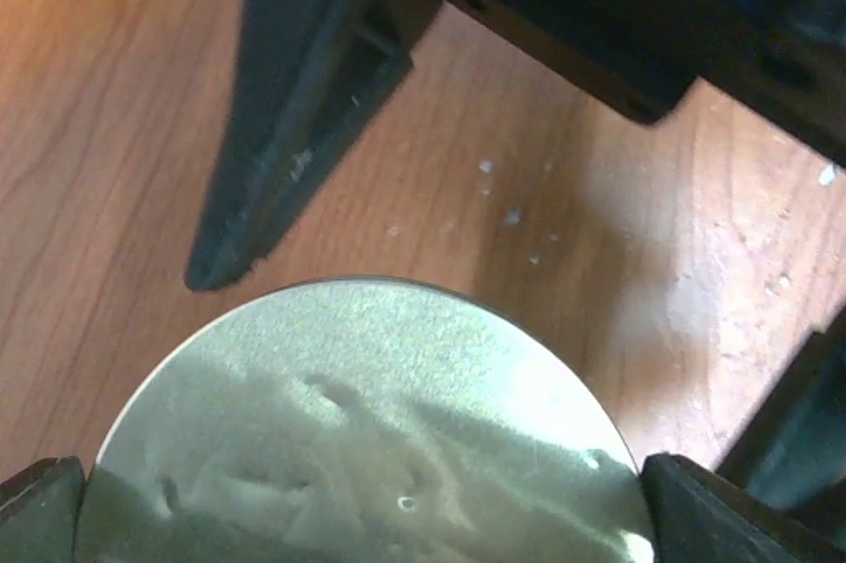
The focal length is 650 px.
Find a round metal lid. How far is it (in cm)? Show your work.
Location: (361, 471)
Opposite edges: (95, 469), (635, 469)
Size in the image = 635 - 95 = 540 px
True size: about 7.6 cm
Depth = focal length * true size / size in the image = 650 * 7.6 / 540 = 9.1 cm
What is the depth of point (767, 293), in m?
0.17
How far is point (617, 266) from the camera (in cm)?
16.7
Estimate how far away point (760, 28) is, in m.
0.09
